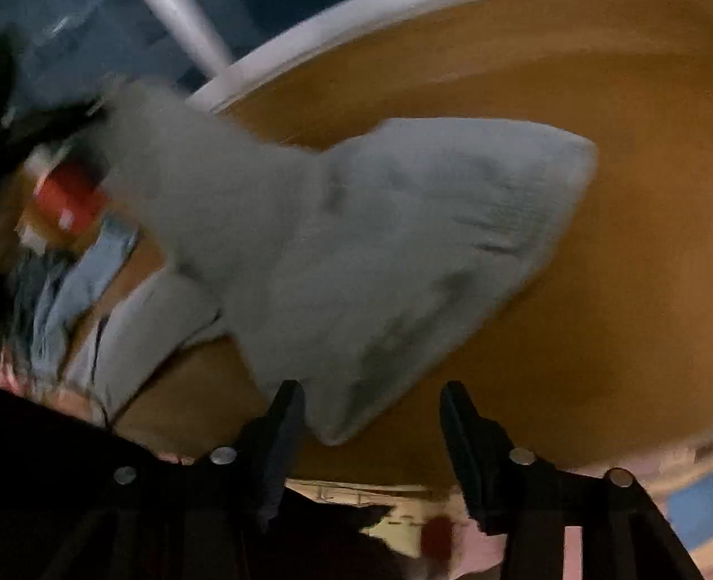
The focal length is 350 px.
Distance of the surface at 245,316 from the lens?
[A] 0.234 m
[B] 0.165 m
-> A
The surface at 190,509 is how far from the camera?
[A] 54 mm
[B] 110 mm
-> A
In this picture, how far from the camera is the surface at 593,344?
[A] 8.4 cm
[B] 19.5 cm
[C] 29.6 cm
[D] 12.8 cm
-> D
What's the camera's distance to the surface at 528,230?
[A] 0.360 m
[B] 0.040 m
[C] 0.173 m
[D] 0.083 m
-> C
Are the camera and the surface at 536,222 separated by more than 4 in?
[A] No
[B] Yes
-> B
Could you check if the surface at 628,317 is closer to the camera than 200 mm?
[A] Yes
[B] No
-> A
